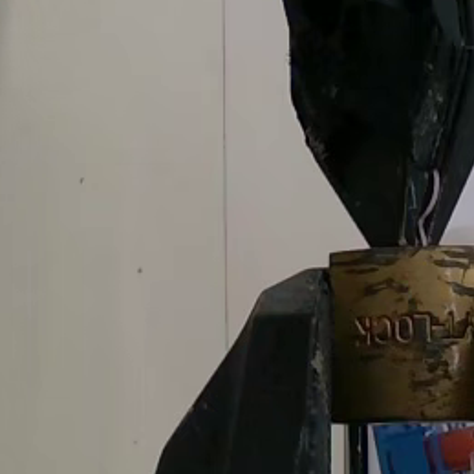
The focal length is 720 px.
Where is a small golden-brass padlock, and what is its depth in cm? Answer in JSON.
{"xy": [416, 312], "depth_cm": 9.5}
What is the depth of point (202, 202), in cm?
38.9
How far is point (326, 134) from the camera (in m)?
0.112
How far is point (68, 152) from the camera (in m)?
0.287
